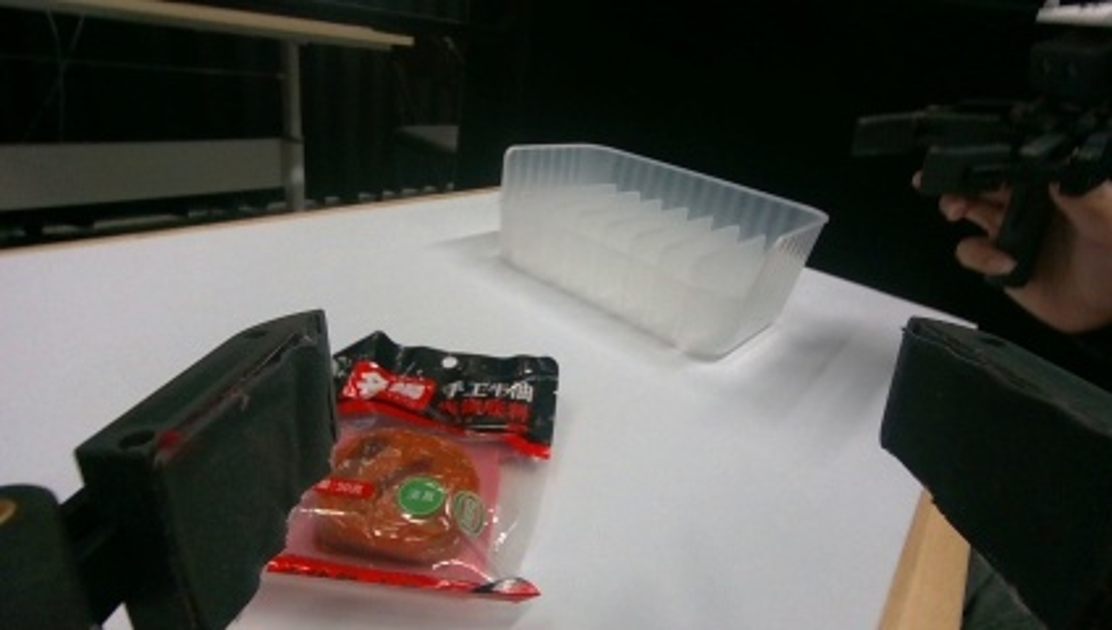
Q1. Is the container seen at column 662, row 242 more than 400 mm wide, edge to edge?
A1. no

Q2. how far away is the container seen at column 662, row 242 from the camera in this shot
Use millimeters. No need to be exact.
A2. 409

Q3. distance the container seen at column 662, row 242 and the packet seen at column 415, row 518
Use millimeters. No need to be exact.
A3. 271

